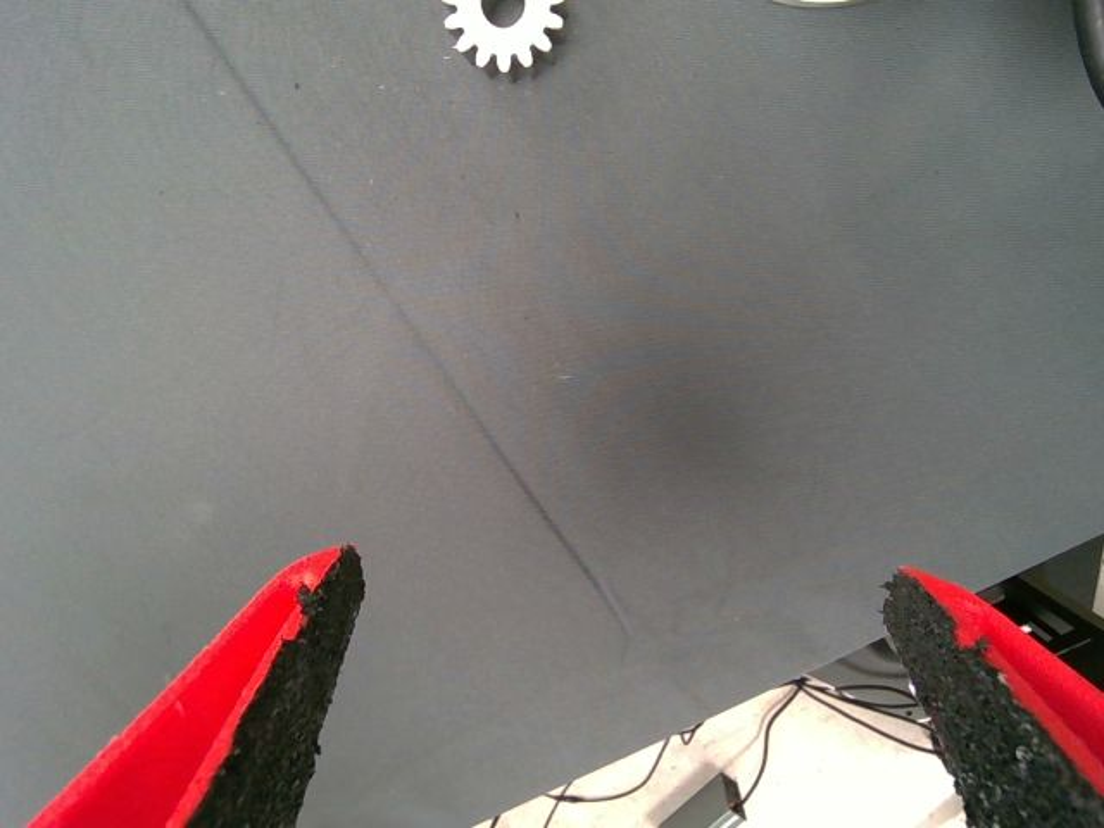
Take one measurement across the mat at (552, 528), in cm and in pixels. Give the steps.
True span ≈ 33.9 cm
Edge pixels: (552, 57), (552, 784)
Span in the image = 784 - 57 = 727 px
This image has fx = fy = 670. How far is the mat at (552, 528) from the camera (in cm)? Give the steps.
Distance from the camera = focal length * true span / span in the image = 670 * 33.9 / 727 = 31.2 cm
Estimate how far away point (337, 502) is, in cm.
30.3
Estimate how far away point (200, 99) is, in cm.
25.3
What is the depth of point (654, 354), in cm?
28.0
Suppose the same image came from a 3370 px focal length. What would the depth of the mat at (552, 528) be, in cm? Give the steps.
Distance from the camera = focal length * true span / span in the image = 3370 * 33.9 / 727 = 157.1 cm
